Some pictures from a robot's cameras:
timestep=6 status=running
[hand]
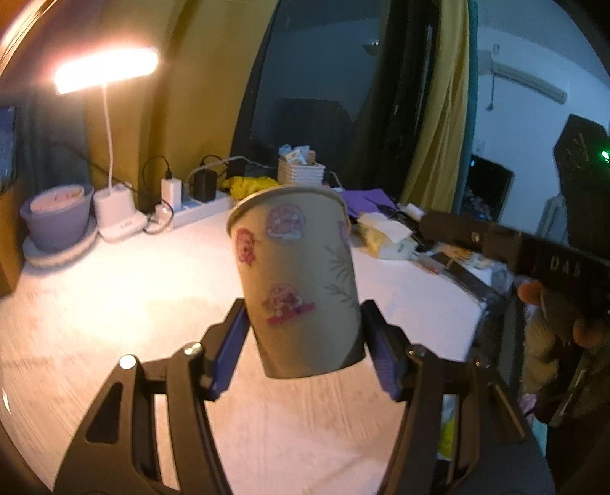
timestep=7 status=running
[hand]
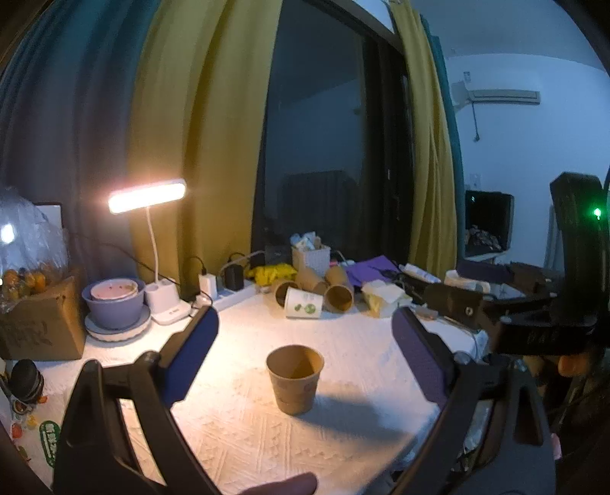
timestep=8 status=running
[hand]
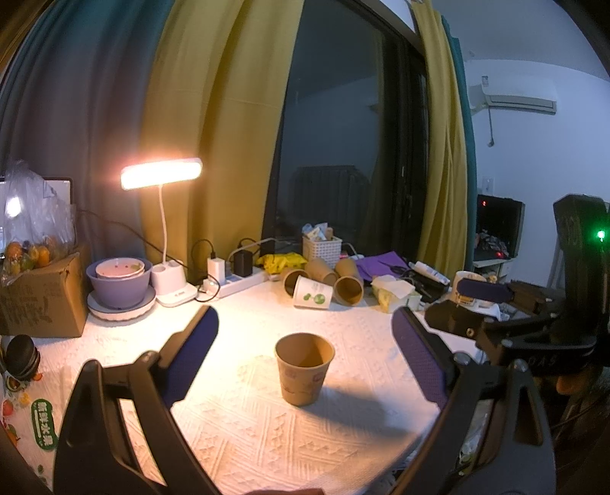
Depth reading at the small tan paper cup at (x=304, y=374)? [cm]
23
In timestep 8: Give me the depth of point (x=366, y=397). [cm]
27
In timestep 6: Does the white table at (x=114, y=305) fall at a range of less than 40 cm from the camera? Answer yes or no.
Yes.
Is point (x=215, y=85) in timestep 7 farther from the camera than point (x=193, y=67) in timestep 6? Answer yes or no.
Yes.
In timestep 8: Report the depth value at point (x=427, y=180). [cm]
109
